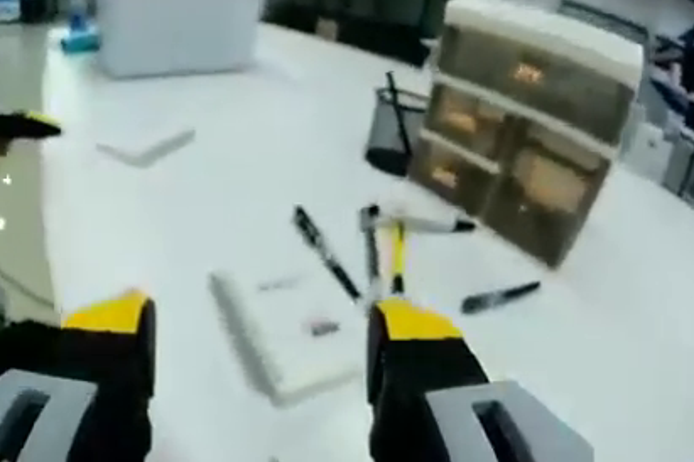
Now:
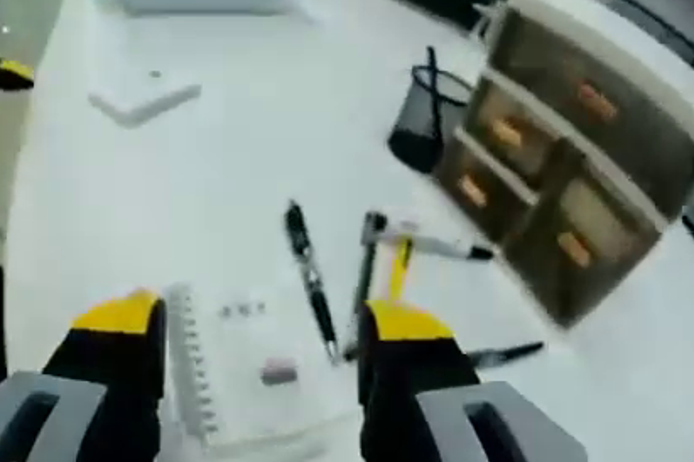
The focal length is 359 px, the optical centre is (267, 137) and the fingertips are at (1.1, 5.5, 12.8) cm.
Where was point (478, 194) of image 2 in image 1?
[450, 178]
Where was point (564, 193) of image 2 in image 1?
[520, 155]
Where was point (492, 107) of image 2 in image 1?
[446, 105]
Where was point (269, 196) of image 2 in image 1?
[275, 205]
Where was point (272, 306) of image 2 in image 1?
[301, 279]
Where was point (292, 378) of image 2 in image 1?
[336, 329]
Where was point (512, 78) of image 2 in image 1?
[458, 76]
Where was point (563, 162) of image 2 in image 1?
[512, 133]
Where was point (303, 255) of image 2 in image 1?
[316, 243]
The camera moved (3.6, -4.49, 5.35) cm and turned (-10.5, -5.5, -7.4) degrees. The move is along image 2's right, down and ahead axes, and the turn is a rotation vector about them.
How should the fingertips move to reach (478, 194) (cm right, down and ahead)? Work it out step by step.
In image 1: (450, 178)
Lens distortion: large, but it has little effect on this depth
With the camera's turn undone = (450, 178) rotated by (10.5, 5.5, 7.4) degrees = (491, 139)
Parallax in y = 139 − 194 = -55 px
Pixels from centre = 139 − 137 = 2 px
Depth = (focal length × move down − pixels from centre × move ahead) ÷ parallax = (359 × (-4.49) − 2 × 5.35) ÷ (-55) = (-1611.91 − 10.7) ÷ (-55) = -1622.61 ÷ (-55) = 29.5 cm
Right of the camera ≈ 20.0 cm
Down from the camera ≈ 5.4 cm
Offset = (right, down, depth) − fingertips = (20.0, 5.4, 29.5) − (1.1, 5.5, 12.8) = (18.9, -0.1, 16.7) cm
Between the fingers? no
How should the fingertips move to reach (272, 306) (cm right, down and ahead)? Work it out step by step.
In image 1: (301, 279)
Lens distortion: small
With the camera's turn undone = (301, 279) rotated by (10.5, 5.5, 7.4) degrees = (320, 214)
Parallax in y = 214 − 306 = -92 px
Pixels from centre = 214 − 137 = 77 px
Depth = (focal length × move down − pixels from centre × move ahead) ÷ parallax = (359 × (-4.49) − 77 × 5.35) ÷ (-92) = (-1611.91 − 411.95) ÷ (-92) = -2023.86 ÷ (-92) = 22.0 cm
Right of the camera ≈ 0.3 cm
Down from the camera ≈ 11.2 cm
Offset = (right, down, depth) − fingertips = (0.3, 11.2, 22.0) − (1.1, 5.5, 12.8) = (-0.8, 5.7, 9.2) cm
Between the fingers? no
